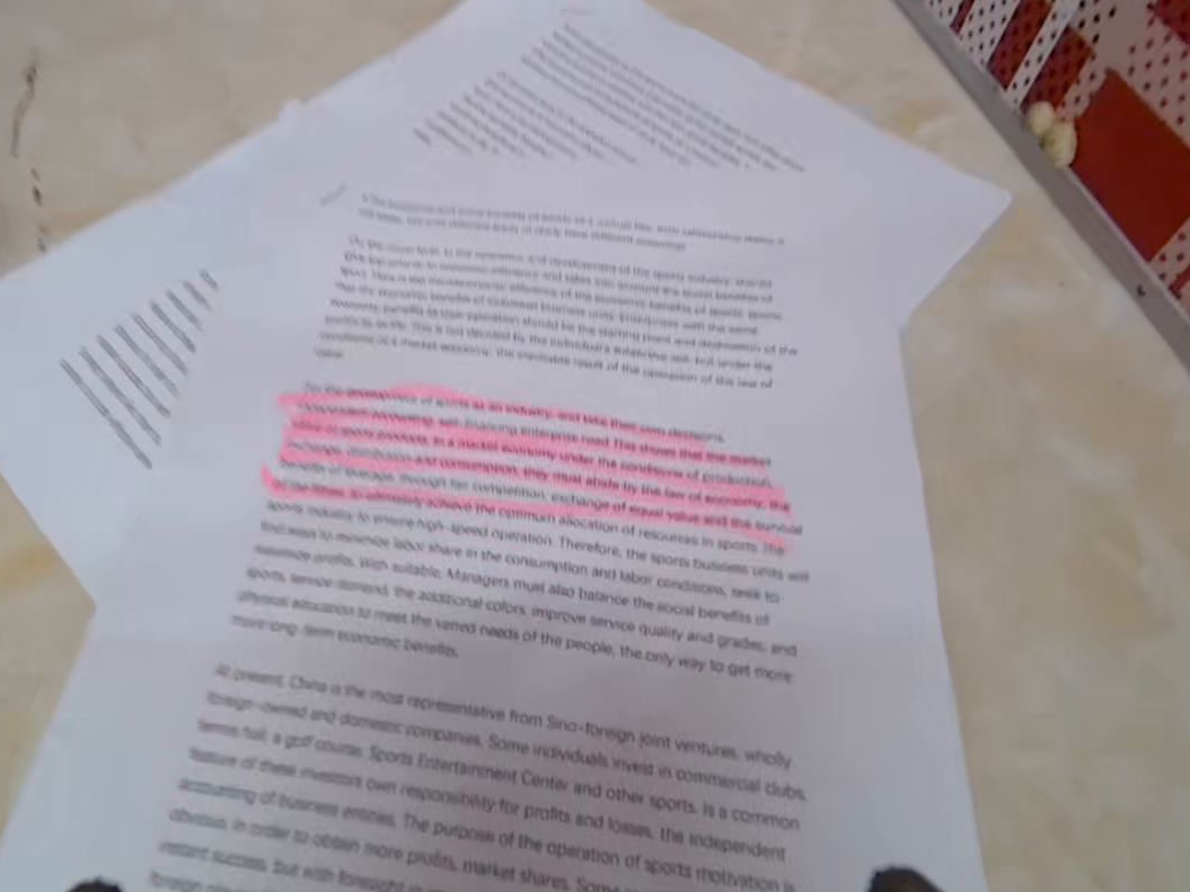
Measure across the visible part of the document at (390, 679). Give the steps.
True span ≈ 22.5 cm
Endpoints: (71, 679), (948, 679)
Apparent span = 948 - 71 = 877 px
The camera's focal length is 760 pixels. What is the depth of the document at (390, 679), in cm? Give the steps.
Distance from the camera = focal length * true span / apparent span = 760 * 22.5 / 877 = 19.5 cm
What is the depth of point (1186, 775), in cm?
18.2
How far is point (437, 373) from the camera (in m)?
0.24
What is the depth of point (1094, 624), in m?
0.20
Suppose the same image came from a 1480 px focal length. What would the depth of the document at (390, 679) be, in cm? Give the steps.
Distance from the camera = focal length * true span / apparent span = 1480 * 22.5 / 877 = 38.0 cm
